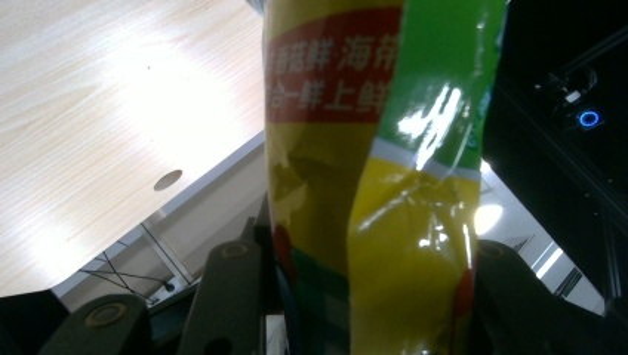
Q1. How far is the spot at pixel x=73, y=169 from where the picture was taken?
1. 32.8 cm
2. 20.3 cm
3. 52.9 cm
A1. 1. 32.8 cm

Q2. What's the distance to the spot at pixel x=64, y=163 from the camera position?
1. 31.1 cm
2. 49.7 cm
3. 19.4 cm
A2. 1. 31.1 cm

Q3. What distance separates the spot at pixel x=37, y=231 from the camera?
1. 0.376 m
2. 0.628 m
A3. 1. 0.376 m

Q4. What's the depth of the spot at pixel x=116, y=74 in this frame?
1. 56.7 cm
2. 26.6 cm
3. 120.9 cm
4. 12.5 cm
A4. 2. 26.6 cm

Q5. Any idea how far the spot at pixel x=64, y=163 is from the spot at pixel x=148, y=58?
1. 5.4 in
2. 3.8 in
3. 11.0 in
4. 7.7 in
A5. 1. 5.4 in

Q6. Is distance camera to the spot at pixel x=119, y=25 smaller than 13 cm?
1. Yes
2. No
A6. 2. No

